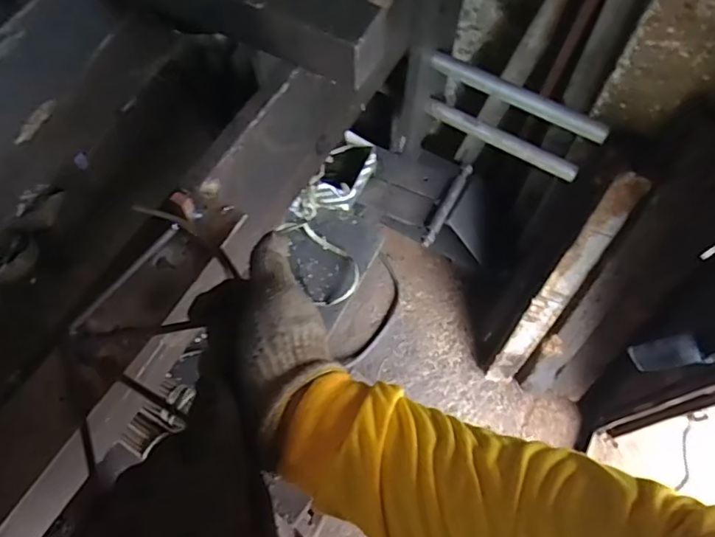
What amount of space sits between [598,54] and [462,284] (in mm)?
676

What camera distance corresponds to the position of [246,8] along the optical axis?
44.3 centimetres

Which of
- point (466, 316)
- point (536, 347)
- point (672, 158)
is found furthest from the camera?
point (466, 316)

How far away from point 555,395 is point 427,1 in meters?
0.96

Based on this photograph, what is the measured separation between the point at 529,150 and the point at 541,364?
0.58 meters

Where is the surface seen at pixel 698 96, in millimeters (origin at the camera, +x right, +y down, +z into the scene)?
(508, -256, 804)

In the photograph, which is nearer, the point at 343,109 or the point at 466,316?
the point at 343,109

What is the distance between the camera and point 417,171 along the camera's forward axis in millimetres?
1078

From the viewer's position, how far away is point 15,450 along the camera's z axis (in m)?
0.34

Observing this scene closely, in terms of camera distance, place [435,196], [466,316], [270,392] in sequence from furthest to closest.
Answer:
[466,316]
[435,196]
[270,392]

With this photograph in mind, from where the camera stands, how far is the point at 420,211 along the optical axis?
105.1 centimetres

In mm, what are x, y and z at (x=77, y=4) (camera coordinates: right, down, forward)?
(-286, -270, 553)

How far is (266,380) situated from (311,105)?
1.036 ft

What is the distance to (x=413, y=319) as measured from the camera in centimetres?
138.7

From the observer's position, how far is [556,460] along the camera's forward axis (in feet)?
0.94

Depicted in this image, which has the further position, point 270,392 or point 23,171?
point 23,171

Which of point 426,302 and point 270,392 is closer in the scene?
point 270,392

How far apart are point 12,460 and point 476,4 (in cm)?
104.5

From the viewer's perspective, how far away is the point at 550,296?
1.07 m

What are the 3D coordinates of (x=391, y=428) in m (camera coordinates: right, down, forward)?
(0.018, 0.088, 0.296)

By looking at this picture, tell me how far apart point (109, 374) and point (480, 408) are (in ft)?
3.53

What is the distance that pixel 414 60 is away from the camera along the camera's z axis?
0.73 metres

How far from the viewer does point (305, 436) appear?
30.0 centimetres
